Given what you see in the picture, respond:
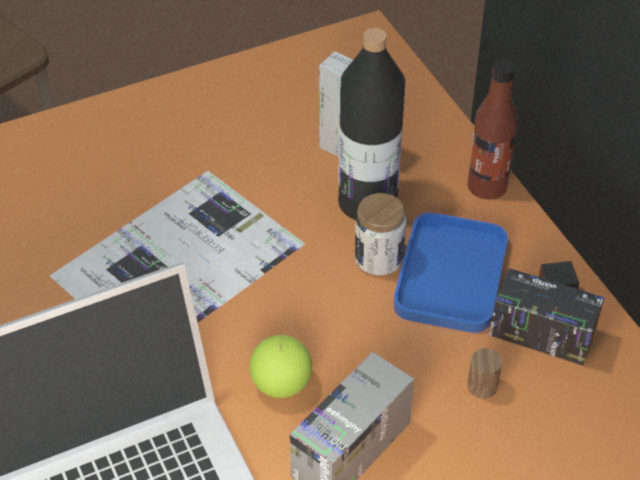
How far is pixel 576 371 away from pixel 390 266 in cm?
29.2

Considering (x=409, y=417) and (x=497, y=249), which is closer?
(x=409, y=417)

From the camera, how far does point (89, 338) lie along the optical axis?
1535 millimetres

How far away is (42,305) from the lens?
1.775 metres

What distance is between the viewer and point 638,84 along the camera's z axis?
1966 mm

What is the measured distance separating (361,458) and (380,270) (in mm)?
325

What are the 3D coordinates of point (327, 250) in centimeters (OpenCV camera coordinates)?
(1.1, 1.5, 184.4)

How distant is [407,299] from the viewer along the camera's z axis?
1779mm

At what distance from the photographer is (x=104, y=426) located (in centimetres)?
160.0

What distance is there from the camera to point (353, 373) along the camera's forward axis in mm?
1578

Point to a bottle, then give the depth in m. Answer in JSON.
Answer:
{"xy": [370, 124], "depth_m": 1.737}

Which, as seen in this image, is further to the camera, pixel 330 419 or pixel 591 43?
pixel 591 43

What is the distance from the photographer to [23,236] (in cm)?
186.1

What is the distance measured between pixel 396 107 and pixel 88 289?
495mm

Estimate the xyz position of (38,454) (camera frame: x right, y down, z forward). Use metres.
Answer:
(-0.344, 0.262, 1.577)

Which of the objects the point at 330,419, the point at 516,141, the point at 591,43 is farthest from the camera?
the point at 516,141

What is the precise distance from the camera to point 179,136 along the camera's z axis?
6.567ft

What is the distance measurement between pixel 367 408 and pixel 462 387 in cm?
19.1
